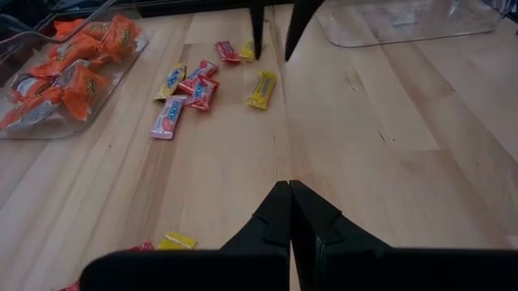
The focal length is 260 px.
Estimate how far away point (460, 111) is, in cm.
25.8
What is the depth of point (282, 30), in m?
0.401
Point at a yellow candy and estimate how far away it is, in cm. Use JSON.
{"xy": [175, 242], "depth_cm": 19.1}
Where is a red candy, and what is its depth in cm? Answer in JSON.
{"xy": [205, 85], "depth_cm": 30.3}
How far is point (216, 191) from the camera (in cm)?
21.9
